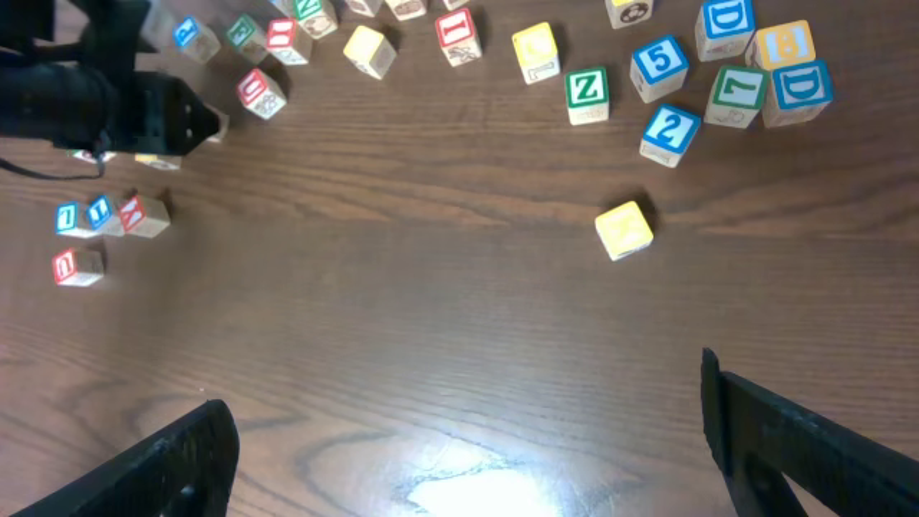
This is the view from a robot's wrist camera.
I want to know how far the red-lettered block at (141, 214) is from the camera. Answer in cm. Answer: I'd say 46.2 centimeters.
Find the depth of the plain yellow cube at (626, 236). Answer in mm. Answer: 323 millimeters, roughly.
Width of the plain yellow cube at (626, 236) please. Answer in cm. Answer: Close to 3.3 centimeters.
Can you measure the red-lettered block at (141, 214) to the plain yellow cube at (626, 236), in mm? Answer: approx 456 millimeters
